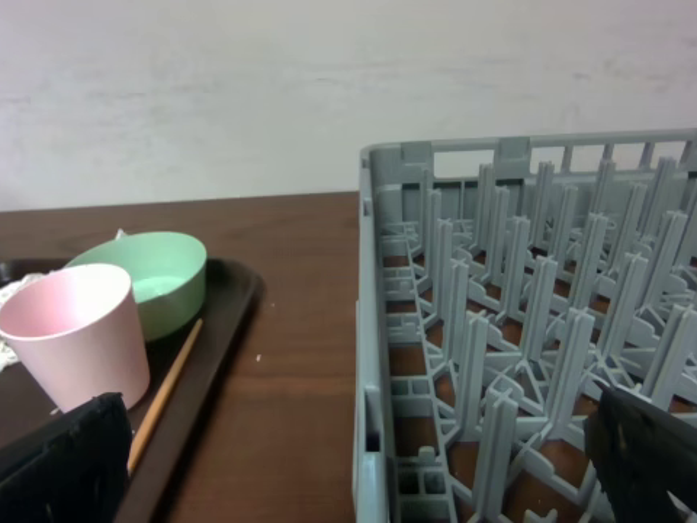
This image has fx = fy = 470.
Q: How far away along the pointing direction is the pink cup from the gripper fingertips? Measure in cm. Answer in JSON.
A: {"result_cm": 14.3}
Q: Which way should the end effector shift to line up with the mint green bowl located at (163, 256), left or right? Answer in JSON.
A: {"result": "left"}
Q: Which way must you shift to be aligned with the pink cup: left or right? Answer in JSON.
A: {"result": "left"}
